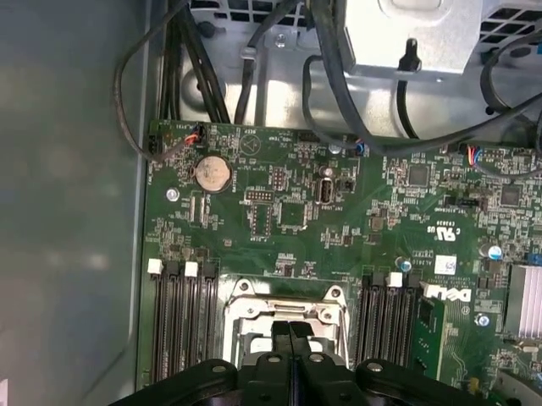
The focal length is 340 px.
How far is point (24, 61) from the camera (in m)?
0.10
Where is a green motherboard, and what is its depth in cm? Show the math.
Location: (281, 211)
Opposite edges: (143, 254), (524, 262)
Size in pixels = sqrt((524 - 143)^2 + (262 - 254)^2) = 381 px
Actual size ≈ 23.7 cm
Distance from the camera = focal length * actual size / size in pixels = 340 * 23.7 / 381 = 21.1 cm
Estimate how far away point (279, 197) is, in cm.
20.5
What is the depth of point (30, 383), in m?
0.12
